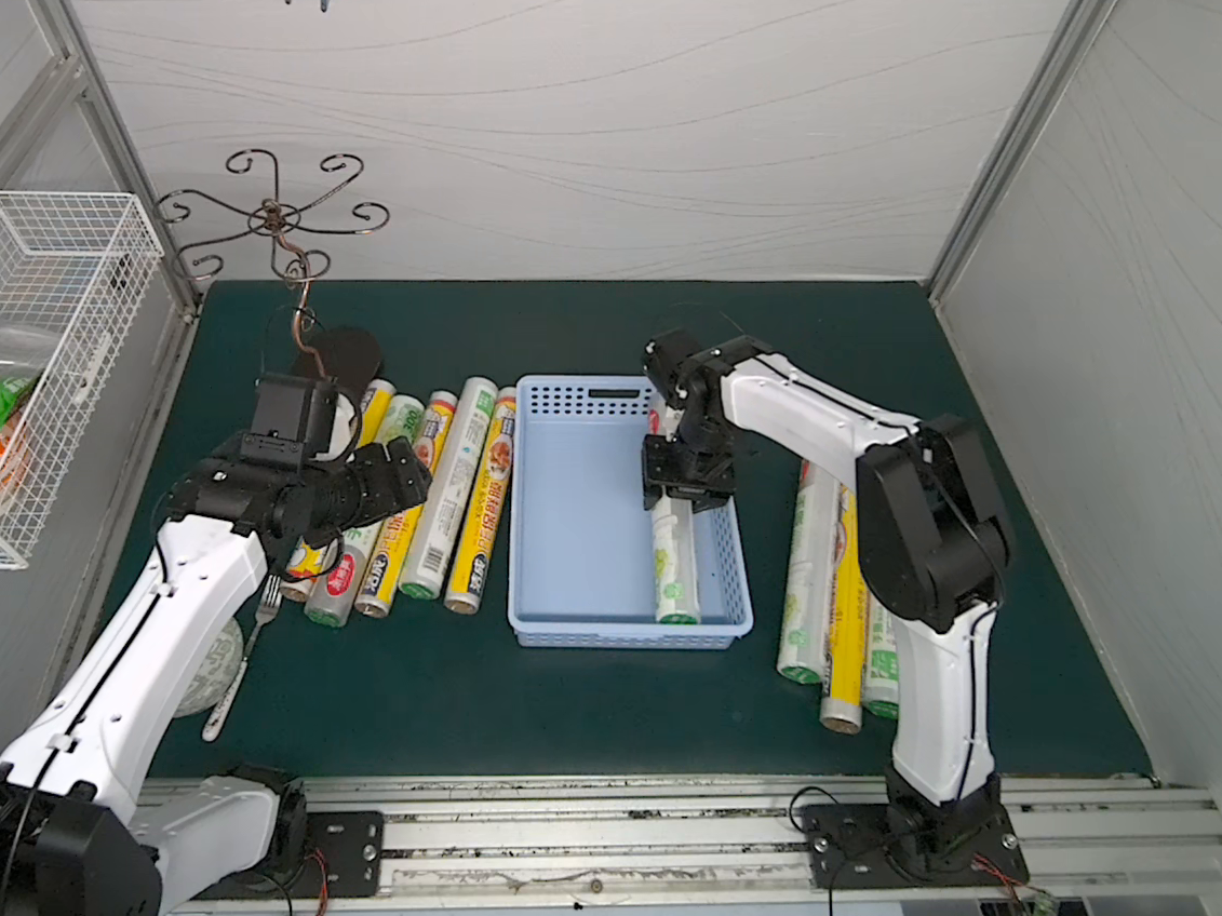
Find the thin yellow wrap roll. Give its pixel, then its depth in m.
(471, 566), 0.902 m
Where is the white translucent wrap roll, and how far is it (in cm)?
(423, 580), 88.8 cm
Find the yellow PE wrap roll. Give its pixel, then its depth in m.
(397, 541), 0.921 m
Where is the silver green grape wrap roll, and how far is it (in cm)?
(339, 597), 87.7 cm
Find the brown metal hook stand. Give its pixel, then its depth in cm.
(278, 223), 86.2 cm
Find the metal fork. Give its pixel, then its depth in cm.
(272, 591), 91.0 cm
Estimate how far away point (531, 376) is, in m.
1.01
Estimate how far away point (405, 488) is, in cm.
72.7
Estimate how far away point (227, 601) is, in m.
0.51
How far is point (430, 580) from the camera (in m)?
0.89
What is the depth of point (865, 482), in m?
0.56
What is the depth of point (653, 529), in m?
0.92
